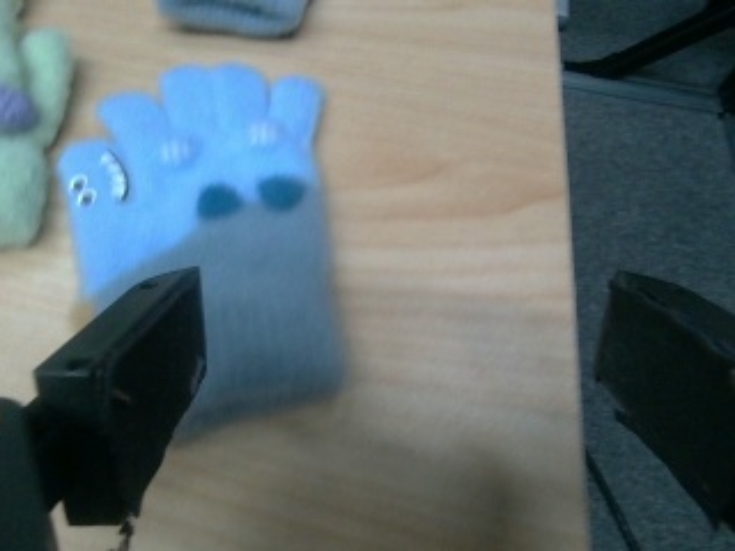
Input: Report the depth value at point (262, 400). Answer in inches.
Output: 4.7 in.
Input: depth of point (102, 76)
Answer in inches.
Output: 7.3 in.
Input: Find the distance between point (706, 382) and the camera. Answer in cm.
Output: 6.8 cm.
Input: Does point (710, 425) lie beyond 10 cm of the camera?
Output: No.
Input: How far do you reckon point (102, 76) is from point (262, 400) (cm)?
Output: 14.6 cm.
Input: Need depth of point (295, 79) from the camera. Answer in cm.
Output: 18.2 cm.
